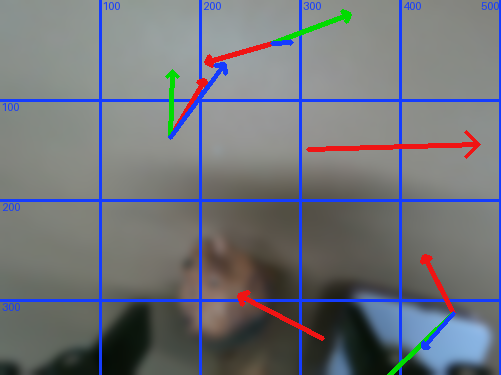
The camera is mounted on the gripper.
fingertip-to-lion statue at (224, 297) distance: 6.5 cm
